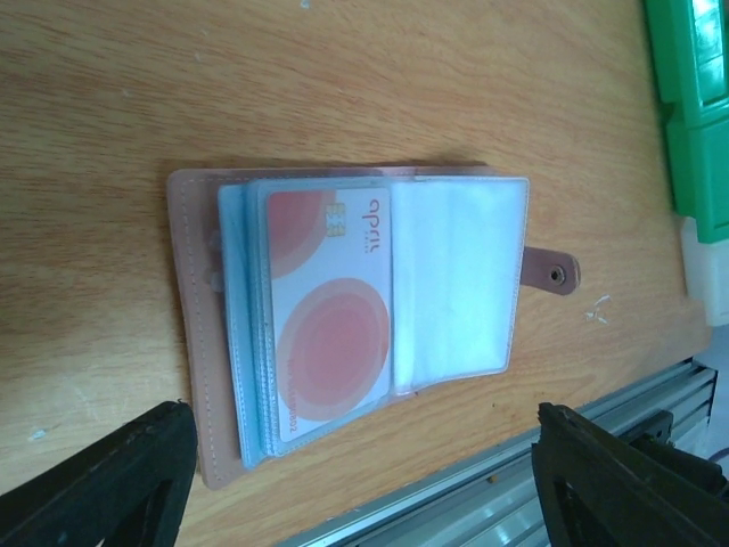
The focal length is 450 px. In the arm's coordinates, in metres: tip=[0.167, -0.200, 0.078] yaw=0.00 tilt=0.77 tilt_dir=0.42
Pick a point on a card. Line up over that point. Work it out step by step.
Card: pixel (330, 251)
Spot straight below the gripper: (237, 352)
Offset right in the picture ≈ 0.035 m
Offset up in the picture ≈ 0.029 m
Picture right, in the arm's axes = (cos(yaw), sin(yaw)) = (cos(0.00), sin(0.00)) = (1.000, 0.000)
Picture up, in the arm's axes = (-sin(yaw), cos(yaw)) = (0.000, 1.000)
Move = offset right * picture right + offset up * picture up = 0.035 * (1.000, 0.000) + 0.029 * (0.000, 1.000) = (0.035, 0.029) m
Target = tip + move = (0.167, -0.200) + (0.035, 0.029) = (0.202, -0.171) m
Length of the move = sqrt(0.035^2 + 0.029^2) = 0.045 m
Lined up before the move (within 0.02 m)? 0.045 >= 0.02, so no
